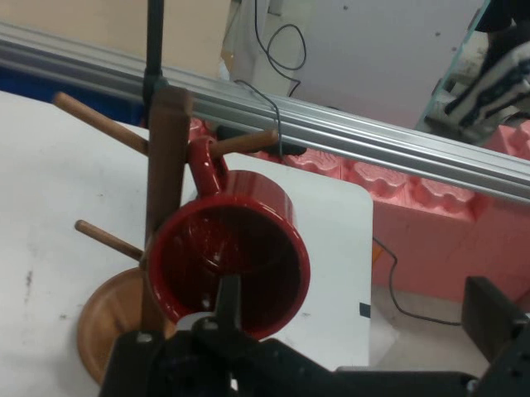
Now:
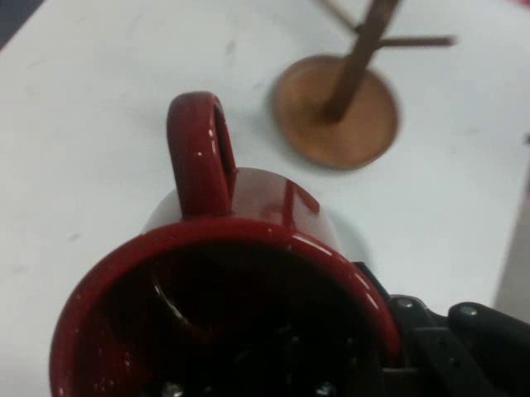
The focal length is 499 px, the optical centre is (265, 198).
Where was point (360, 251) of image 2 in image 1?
out of view
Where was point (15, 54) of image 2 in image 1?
out of view
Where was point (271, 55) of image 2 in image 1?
[75, 280]
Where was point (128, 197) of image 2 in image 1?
out of view
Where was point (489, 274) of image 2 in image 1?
out of view
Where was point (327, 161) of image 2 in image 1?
out of view
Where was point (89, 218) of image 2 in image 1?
out of view
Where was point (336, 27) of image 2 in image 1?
hidden
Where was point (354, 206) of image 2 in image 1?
out of view
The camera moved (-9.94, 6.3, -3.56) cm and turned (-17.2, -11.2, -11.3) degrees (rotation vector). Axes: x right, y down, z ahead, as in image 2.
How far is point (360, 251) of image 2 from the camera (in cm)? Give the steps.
Match in image 1: out of view, so can't triangulate
Depth by eye ~ 52.0 cm
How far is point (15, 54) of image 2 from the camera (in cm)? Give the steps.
Match in image 1: out of view, so can't triangulate
Depth by eye ~ 55.4 cm
